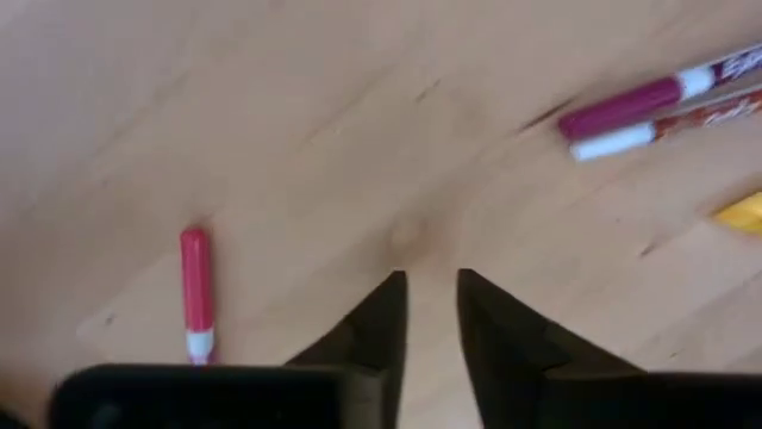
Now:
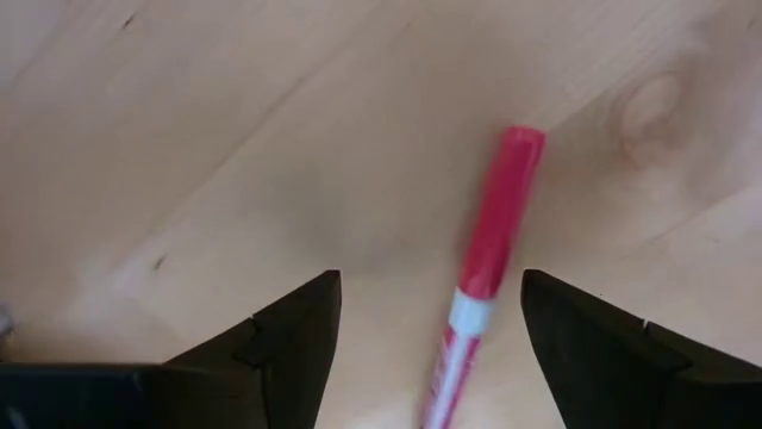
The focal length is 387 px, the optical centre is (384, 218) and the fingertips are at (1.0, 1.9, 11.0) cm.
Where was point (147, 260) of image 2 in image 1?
[100, 318]
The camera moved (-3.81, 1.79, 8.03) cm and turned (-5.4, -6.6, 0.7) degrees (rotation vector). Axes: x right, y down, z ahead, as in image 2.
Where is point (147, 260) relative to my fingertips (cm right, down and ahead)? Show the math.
Same point in image 1: (100, 318)
Lens distortion: small, but the point shifts too little to triangulate reliably
Estimated depth ≈ 12.1 cm
Right of the camera = (x - centre x) × depth / focal length = (147 - 384) × 12.1 / 387 = -7.4 cm
Down from the camera = (y - centre y) × depth / focal length = (260 - 218) × 12.1 / 387 = 1.3 cm
From the fingertips = (right, down, depth) - fingertips = (-7.4, 1.3, 12.1) - (1.0, 1.9, 11.0) = (-8.4, -0.6, 1.1) cm
If I closed now, would that point be between the fingertips? no
